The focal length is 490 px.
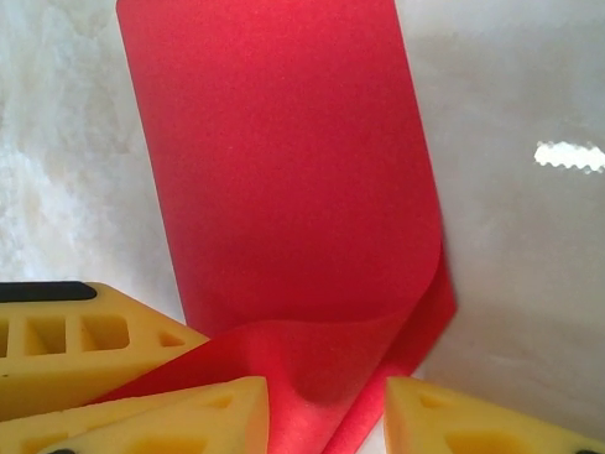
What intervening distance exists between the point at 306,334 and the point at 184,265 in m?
0.064

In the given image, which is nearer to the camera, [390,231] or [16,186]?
[390,231]

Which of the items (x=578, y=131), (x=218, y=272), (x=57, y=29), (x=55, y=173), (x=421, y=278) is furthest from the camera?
(x=55, y=173)

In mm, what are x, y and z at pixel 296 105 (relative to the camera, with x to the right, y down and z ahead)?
(-1, -27, 106)

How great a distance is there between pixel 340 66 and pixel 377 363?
59 millimetres

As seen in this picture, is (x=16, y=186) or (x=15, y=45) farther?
(x=16, y=186)

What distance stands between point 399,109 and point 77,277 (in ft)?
0.586

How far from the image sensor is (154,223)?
161 mm

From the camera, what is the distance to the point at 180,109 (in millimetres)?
137

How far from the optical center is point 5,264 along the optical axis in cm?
29.5

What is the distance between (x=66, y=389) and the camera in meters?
0.099

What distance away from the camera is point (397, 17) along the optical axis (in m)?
0.086

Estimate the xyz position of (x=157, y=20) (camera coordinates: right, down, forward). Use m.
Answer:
(-0.041, -0.059, 0.138)

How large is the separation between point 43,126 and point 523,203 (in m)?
0.208

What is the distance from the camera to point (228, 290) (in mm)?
135

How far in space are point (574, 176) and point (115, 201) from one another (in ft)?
0.499

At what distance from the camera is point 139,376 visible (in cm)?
10.4

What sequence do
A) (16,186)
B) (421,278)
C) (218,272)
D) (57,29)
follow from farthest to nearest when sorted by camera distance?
1. (16,186)
2. (57,29)
3. (218,272)
4. (421,278)

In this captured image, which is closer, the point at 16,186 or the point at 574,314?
the point at 574,314

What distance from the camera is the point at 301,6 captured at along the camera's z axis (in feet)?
0.330

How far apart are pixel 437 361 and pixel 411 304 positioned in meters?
0.012

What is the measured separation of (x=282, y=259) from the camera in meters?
0.117

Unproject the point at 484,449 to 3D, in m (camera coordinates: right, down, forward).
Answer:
(0.027, 0.033, 0.070)
